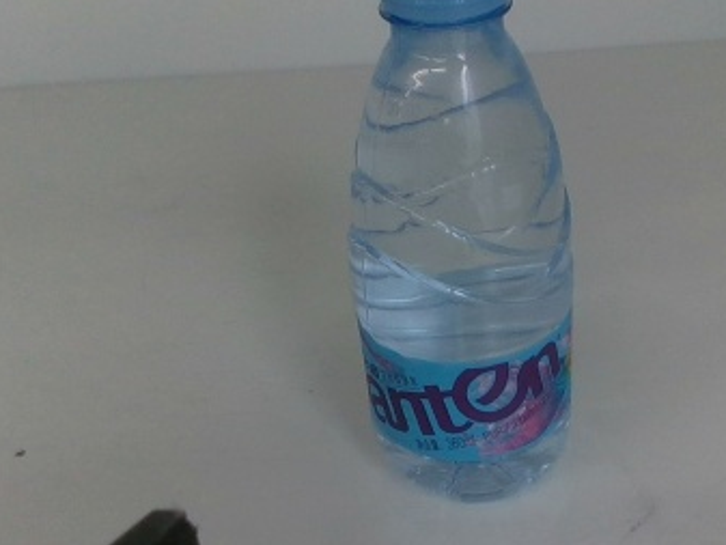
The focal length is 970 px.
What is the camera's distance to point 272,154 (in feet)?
1.787

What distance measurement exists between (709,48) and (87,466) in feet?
1.504

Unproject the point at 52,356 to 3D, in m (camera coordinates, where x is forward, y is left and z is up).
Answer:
(0.406, 0.126, -0.034)

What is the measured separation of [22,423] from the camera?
373 millimetres

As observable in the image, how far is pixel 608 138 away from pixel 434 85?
0.993 ft

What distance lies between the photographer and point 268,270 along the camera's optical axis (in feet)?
1.459

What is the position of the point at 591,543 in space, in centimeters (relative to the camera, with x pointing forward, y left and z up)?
(29.6, -7.1, -8.4)

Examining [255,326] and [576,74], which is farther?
[576,74]

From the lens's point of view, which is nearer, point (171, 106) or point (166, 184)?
point (166, 184)

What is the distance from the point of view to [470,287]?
10.39 inches

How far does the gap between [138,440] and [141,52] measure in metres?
0.350

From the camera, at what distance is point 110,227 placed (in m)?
0.492

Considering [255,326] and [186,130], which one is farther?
[186,130]

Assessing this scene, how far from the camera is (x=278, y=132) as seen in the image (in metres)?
0.565

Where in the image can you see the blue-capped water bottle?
(457, 250)

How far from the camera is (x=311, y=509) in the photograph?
0.321 metres

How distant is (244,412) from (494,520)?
107 millimetres

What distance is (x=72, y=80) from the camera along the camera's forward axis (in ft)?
2.143
